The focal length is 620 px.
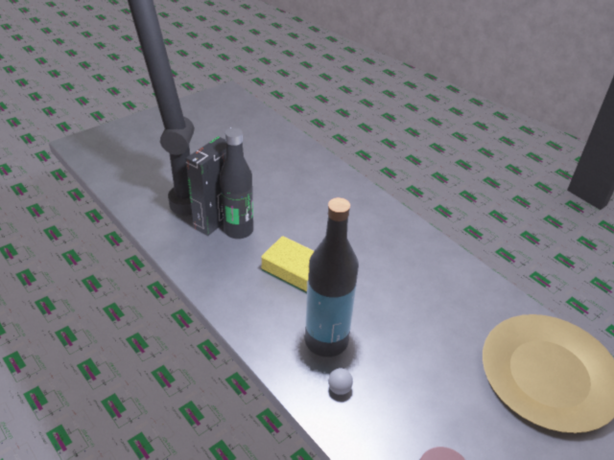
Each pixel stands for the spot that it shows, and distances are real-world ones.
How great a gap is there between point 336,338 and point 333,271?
0.502 feet

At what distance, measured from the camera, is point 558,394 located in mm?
991

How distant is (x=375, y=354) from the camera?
1.044 metres

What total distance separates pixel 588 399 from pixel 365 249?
1.576 feet

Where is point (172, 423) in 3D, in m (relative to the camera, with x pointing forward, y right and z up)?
(1.950, -0.417, -0.599)

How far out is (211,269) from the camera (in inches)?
46.27

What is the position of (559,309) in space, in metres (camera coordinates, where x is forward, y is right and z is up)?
(2.344, 0.971, -0.304)

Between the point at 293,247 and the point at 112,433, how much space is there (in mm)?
1105

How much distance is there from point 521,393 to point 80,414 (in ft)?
4.808

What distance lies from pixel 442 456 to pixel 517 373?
1.023 ft

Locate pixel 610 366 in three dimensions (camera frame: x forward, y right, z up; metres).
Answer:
(1.021, 0.510, -0.230)

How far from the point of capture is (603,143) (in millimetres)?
2637

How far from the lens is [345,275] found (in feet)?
2.991

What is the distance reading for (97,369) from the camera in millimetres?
2087

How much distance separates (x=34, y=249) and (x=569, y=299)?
2.101 meters

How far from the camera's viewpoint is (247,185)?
1.159m

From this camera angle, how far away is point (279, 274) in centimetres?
115.0

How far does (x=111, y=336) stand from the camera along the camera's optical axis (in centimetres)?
218.6
